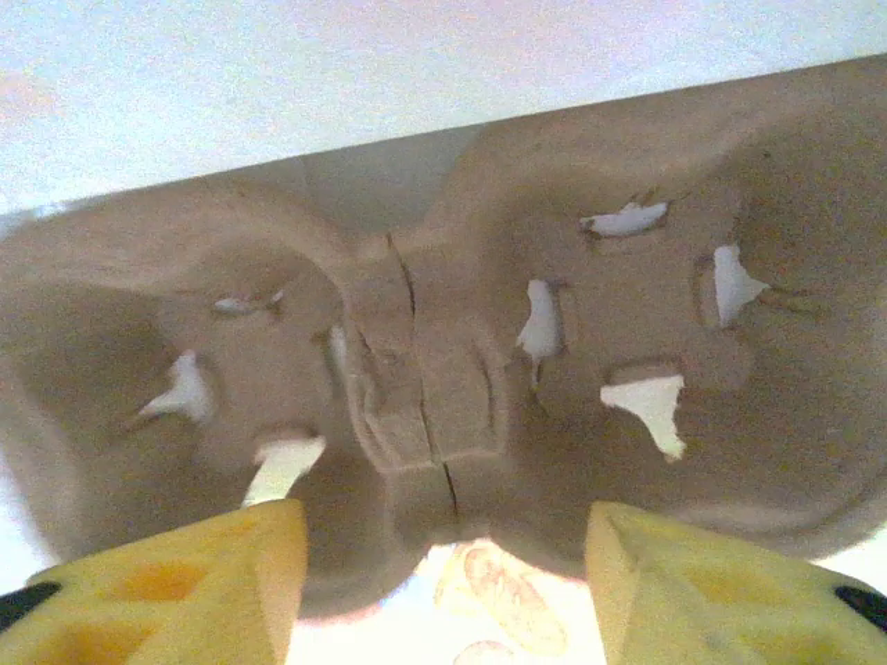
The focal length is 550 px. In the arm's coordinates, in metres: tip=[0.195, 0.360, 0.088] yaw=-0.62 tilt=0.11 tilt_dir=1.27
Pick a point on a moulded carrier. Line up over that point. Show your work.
Moulded carrier: at (458, 360)
Spot straight below the gripper: (452, 443)
Gap right in the picture ≈ 0.002 m
Gap up in the picture ≈ 0.018 m
Picture right, in the arm's axes = (cos(yaw), sin(yaw)) = (cos(-0.62), sin(-0.62)) = (0.814, -0.581)
Picture up, in the arm's axes = (-sin(yaw), cos(yaw)) = (0.581, 0.814)
Move = gap right × picture right + gap up × picture up = 0.002 × (0.814, -0.581) + 0.018 × (0.581, 0.814) = (0.012, 0.013) m
Goal = tip + move = (0.195, 0.360) + (0.012, 0.013) = (0.207, 0.373) m
Distance to move = √(0.012² + 0.013²) = 0.018 m
Already lined up (within 0.02 m)? 0.018 < 0.02, so yes
